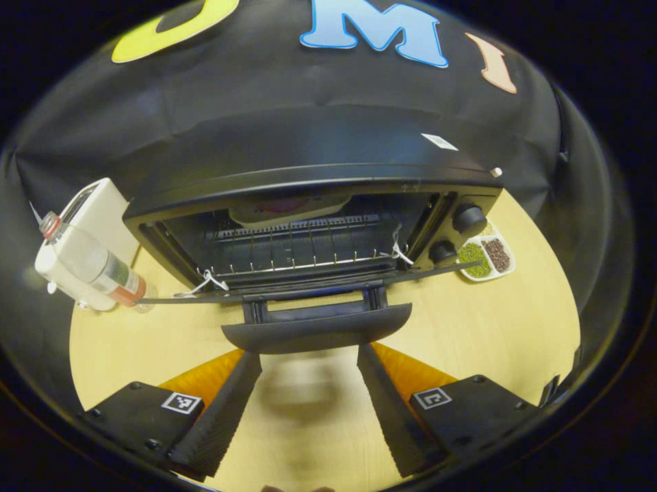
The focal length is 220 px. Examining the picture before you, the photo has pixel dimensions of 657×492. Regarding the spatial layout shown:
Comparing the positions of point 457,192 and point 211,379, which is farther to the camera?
point 457,192

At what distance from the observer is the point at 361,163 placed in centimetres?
14.7

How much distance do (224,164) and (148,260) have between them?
1.024ft

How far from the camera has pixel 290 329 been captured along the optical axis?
0.102 meters

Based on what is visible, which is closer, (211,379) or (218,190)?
(211,379)

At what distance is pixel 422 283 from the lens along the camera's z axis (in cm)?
28.8

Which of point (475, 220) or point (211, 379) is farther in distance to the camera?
point (475, 220)

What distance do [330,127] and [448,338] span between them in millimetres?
321

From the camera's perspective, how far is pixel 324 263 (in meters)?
0.281

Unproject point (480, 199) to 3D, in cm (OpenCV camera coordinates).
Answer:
(14.5, -4.9, 16.5)

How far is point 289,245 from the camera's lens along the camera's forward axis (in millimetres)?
296

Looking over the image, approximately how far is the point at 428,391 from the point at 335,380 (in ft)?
0.561

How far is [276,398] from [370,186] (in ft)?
0.839

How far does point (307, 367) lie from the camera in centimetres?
21.1

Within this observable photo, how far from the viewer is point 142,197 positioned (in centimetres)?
12.4

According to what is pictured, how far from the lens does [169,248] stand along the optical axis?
0.552 ft

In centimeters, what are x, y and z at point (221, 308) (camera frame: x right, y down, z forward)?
(-14.3, 9.7, 25.9)

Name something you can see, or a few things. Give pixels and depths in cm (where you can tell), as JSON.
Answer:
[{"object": "black electric oven", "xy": [310, 170], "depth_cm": 13.9}, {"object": "plastic bottle", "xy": [93, 263]}, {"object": "white appliance", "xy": [84, 225]}, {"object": "reddish food", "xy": [289, 208]}, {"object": "wire rack", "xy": [302, 257]}]
